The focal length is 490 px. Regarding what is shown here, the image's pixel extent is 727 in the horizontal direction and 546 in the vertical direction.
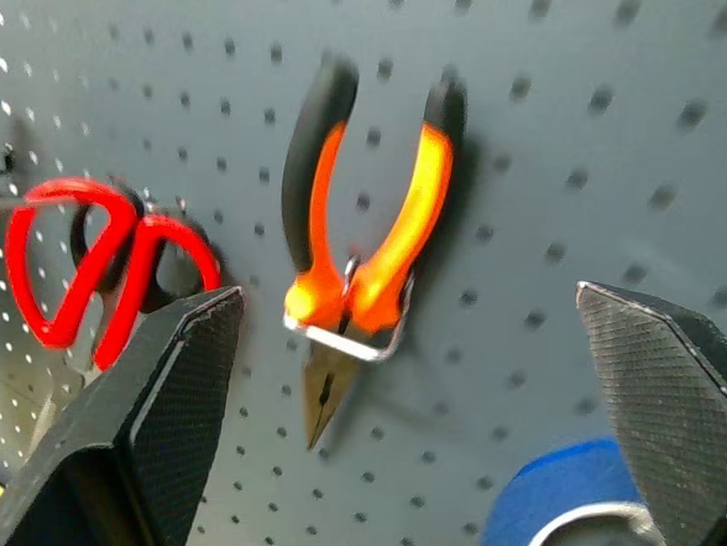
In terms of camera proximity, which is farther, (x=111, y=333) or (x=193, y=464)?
(x=111, y=333)

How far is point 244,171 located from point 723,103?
183 millimetres

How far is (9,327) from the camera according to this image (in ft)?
1.181

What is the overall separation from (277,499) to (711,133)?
267mm

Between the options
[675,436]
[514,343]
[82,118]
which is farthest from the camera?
[82,118]

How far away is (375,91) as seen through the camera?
19.0 centimetres

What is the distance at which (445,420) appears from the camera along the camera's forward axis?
211 mm

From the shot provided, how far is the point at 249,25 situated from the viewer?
0.684 feet

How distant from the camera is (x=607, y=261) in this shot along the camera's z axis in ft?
0.552

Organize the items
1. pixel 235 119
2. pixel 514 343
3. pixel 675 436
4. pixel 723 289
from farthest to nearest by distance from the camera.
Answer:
1. pixel 235 119
2. pixel 514 343
3. pixel 723 289
4. pixel 675 436

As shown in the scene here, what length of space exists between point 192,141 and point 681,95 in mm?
203

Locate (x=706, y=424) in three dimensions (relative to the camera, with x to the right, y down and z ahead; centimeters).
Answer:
(4.7, 2.1, 6.6)

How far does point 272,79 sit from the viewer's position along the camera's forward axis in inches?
8.26

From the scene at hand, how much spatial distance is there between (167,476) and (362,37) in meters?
0.170

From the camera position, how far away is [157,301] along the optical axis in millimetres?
235

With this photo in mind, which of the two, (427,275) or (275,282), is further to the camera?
(275,282)

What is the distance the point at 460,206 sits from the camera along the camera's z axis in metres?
0.185

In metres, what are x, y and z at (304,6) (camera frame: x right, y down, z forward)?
(-0.023, -0.106, 0.195)

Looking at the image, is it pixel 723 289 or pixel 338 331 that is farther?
pixel 338 331

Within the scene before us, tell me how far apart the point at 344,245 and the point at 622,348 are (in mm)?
137

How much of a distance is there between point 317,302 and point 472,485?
0.362ft

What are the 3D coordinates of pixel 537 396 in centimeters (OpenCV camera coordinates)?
(6.7, 4.8, 19.0)

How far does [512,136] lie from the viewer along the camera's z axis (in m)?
0.172
